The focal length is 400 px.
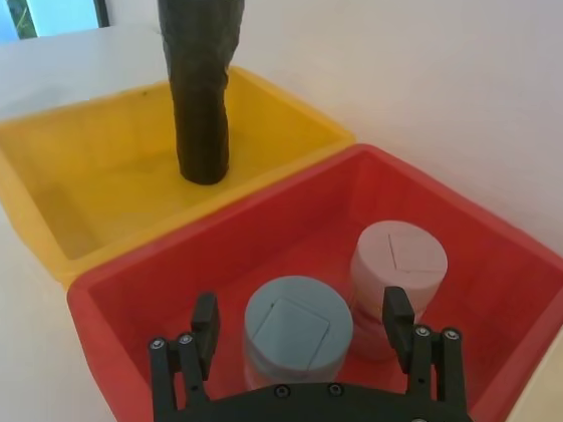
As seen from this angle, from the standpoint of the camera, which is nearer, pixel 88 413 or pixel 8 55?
pixel 88 413

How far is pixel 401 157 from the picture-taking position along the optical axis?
39.2 centimetres

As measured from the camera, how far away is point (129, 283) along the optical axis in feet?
0.721

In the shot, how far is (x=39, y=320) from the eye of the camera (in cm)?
26.0

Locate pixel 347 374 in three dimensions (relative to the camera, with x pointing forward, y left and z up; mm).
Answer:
(248, -42, -103)

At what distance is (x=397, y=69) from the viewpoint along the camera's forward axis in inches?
14.04

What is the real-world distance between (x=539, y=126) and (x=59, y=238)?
14.86 inches

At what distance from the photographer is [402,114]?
1.220 feet

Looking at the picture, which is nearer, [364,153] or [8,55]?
[364,153]

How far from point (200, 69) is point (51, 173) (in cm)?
16.8

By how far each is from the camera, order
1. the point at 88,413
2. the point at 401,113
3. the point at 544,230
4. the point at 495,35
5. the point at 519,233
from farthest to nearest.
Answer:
the point at 401,113 > the point at 544,230 > the point at 495,35 > the point at 519,233 > the point at 88,413

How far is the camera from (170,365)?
0.457ft

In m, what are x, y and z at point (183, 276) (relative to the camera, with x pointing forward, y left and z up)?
(0.248, 0.062, -0.041)

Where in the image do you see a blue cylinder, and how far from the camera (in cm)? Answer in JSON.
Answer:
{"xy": [297, 325], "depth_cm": 18.0}

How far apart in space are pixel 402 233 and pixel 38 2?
136.3cm

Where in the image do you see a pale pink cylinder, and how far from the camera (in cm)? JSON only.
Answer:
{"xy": [399, 258], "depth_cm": 21.7}

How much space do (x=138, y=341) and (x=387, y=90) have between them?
0.985ft

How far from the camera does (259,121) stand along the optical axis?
0.405 meters

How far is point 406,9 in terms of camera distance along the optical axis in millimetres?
328
